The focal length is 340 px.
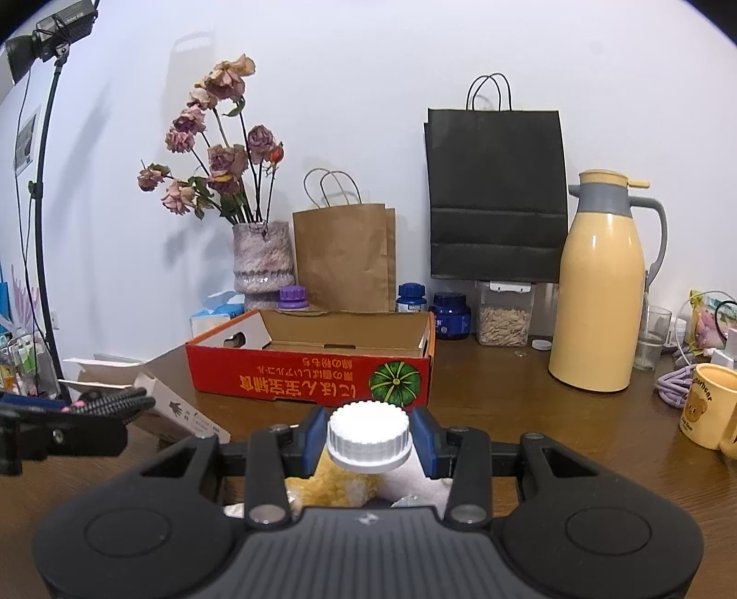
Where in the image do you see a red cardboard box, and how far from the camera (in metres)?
[308,373], 0.396 metres

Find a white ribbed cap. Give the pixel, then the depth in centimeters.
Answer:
[368,436], 12.7 centimeters

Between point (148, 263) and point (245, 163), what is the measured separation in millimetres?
549

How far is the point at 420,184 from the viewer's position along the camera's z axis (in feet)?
2.18

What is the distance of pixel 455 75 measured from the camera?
57.0 centimetres

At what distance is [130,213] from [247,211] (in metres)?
0.56

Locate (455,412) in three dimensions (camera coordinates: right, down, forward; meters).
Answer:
(0.101, 0.094, 0.389)

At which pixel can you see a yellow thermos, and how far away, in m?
(599, 295), 0.382 m

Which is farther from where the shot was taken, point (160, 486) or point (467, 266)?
point (467, 266)

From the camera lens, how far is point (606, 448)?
285 mm

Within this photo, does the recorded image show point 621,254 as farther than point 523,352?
No

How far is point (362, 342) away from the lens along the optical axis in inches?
24.12

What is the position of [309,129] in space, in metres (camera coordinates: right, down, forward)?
(-0.137, -0.461, 0.673)

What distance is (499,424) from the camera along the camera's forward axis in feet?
1.18

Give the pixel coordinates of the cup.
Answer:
(707,406)

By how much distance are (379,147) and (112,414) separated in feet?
2.31

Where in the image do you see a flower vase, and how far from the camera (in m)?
[262,262], 0.656 m

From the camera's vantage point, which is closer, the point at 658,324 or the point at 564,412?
the point at 564,412

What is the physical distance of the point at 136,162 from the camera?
787 millimetres

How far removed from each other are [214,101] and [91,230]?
2.612ft

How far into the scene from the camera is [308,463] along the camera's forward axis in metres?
0.10

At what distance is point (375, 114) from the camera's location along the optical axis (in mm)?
636
